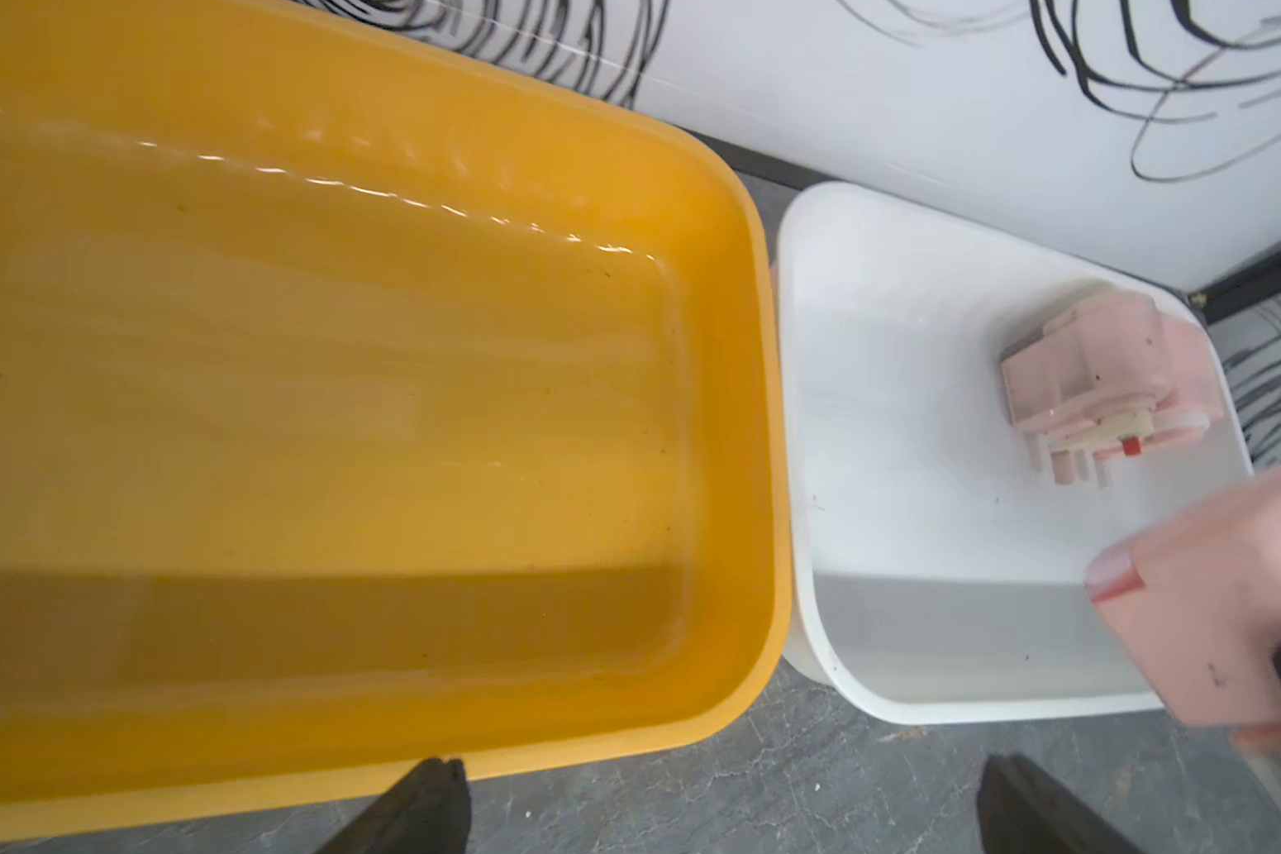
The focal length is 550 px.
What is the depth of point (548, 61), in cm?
34.1
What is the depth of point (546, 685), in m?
0.233
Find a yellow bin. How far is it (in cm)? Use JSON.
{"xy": [359, 451], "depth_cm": 23.5}
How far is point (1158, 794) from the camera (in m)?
0.361
